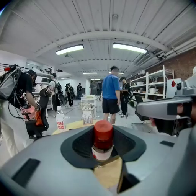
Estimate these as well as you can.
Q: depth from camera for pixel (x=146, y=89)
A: 83.7 in
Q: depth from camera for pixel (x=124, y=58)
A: 106.0 in
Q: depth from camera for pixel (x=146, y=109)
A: 3.4 in
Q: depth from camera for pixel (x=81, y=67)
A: 169.4 in
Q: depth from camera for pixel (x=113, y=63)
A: 131.9 in
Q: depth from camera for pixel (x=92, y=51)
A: 92.2 in
